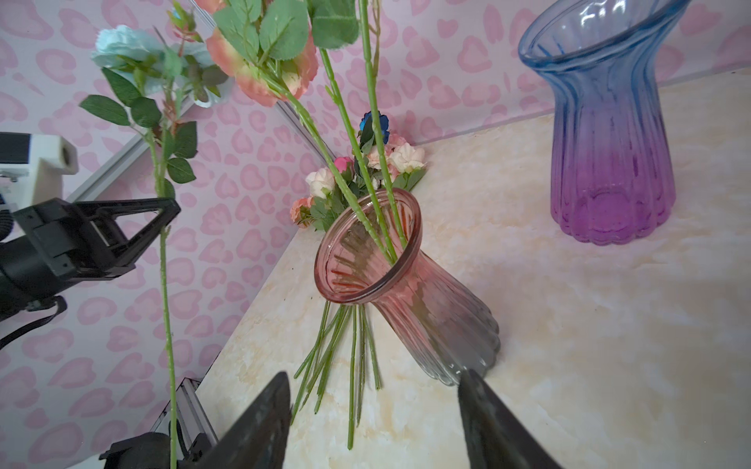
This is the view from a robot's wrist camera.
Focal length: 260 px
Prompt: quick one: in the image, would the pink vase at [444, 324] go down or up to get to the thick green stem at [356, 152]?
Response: up

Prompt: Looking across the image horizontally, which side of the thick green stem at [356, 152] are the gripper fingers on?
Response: right

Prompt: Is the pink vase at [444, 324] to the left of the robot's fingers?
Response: no

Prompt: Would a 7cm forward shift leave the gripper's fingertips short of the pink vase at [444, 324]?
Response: yes

